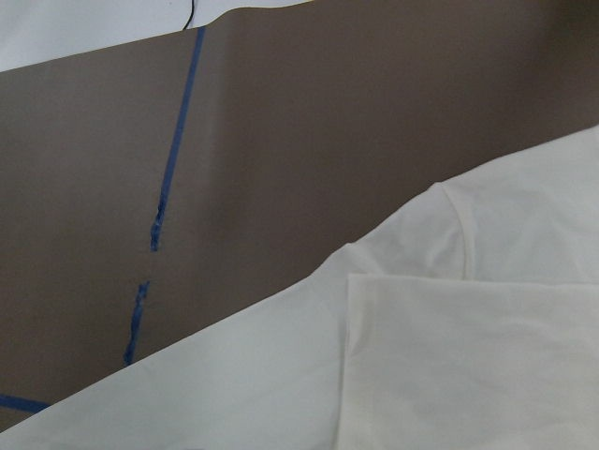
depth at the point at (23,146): 51.8cm
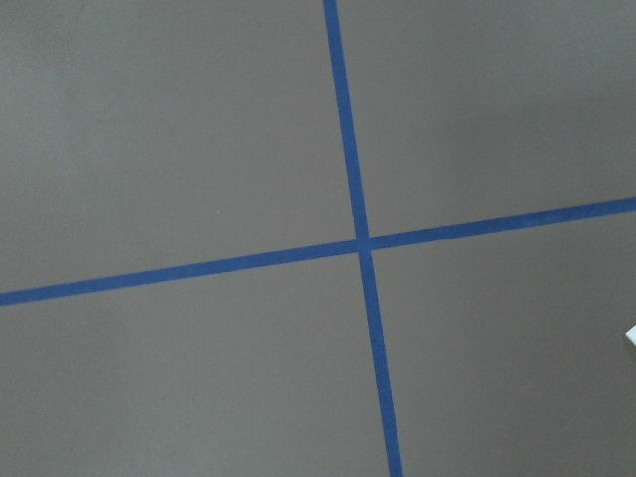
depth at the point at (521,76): 34.0cm
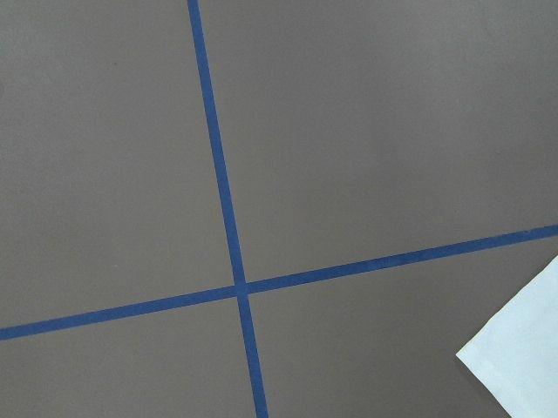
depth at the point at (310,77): 38.6cm
